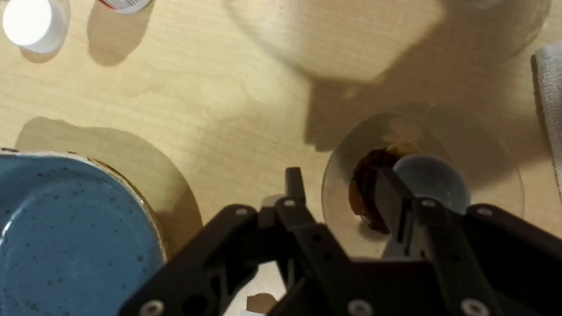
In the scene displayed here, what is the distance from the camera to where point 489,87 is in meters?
0.210

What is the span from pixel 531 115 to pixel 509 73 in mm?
30

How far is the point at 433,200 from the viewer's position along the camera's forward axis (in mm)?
132

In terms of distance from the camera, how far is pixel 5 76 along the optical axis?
0.893 feet

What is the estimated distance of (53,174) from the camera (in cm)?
23.6

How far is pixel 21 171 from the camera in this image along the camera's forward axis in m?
0.229

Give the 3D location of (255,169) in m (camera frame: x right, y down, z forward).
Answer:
(-0.020, 0.008, 0.232)

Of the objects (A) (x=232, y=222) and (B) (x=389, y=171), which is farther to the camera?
(B) (x=389, y=171)

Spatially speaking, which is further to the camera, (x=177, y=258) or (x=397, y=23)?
(x=397, y=23)

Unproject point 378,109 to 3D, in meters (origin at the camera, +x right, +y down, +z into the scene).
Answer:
(0.065, -0.034, 0.220)

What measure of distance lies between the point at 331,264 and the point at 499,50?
0.204 meters

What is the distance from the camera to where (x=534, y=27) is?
0.207 metres

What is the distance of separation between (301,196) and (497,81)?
0.536 ft

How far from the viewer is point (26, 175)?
0.763 ft

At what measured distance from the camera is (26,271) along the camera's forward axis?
0.247 meters

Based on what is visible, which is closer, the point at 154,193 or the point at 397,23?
the point at 397,23

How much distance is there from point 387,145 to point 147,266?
188 millimetres
